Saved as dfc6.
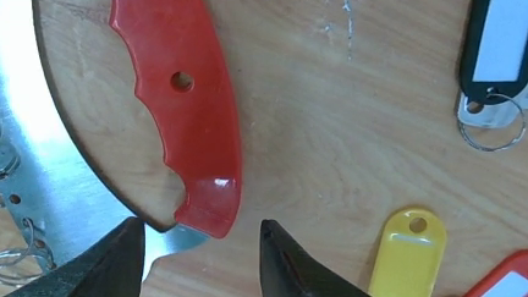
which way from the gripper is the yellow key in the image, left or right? right
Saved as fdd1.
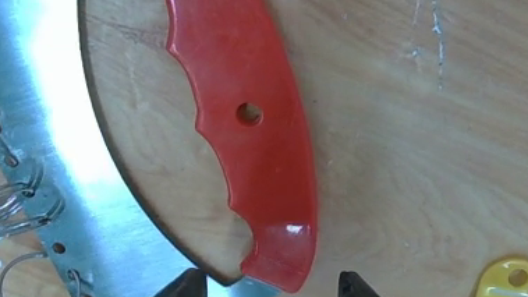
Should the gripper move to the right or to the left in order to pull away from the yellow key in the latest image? left
